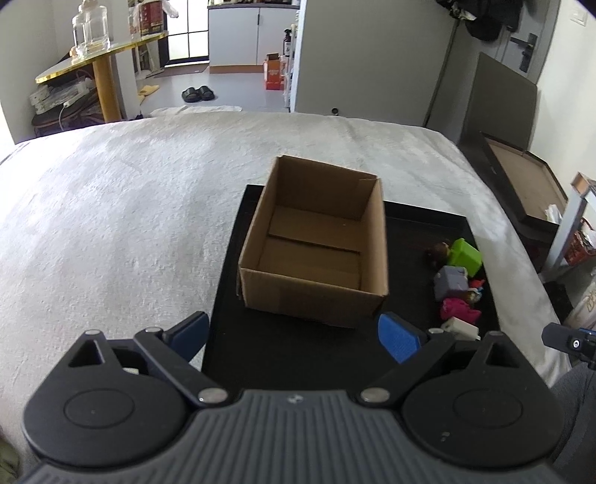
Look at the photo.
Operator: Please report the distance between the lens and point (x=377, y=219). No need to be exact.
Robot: About 349mm.
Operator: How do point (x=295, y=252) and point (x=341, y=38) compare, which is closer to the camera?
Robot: Point (x=295, y=252).
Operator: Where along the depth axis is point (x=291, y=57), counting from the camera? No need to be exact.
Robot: About 1511mm.
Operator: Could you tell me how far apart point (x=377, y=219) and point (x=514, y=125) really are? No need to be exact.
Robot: About 974mm.
